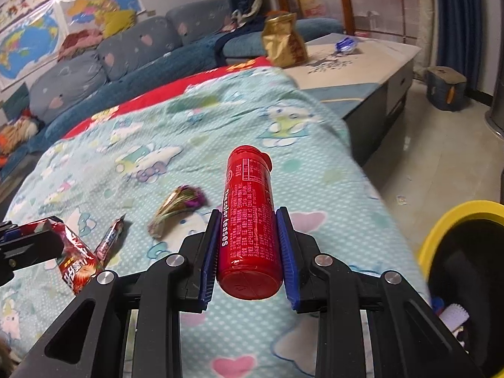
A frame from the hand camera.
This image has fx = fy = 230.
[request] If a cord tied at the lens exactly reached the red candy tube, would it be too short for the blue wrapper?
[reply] yes
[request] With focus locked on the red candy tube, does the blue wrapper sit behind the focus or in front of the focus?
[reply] behind the focus
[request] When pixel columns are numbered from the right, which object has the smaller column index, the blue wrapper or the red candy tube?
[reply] the blue wrapper
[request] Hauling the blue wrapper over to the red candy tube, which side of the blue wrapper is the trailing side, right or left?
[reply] right
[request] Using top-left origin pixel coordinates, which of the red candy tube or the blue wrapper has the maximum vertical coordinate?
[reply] the red candy tube
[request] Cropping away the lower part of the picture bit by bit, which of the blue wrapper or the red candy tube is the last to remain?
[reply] the blue wrapper
